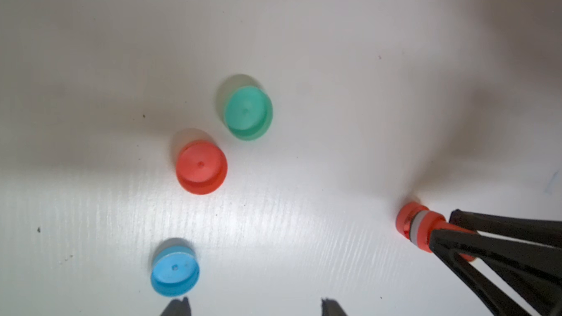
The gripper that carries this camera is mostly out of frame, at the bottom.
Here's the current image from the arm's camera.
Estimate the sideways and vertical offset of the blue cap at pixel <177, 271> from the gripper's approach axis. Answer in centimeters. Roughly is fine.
Left: 4 centimeters, down: 4 centimeters.
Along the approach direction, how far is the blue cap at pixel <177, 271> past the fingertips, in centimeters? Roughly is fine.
5 centimeters.
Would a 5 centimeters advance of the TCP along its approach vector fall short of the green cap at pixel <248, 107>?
Yes.
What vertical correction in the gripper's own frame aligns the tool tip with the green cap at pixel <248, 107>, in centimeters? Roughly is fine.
Up: 4 centimeters.
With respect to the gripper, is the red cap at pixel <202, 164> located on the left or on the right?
Left.
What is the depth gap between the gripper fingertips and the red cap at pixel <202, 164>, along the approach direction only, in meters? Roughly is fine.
0.07 meters.
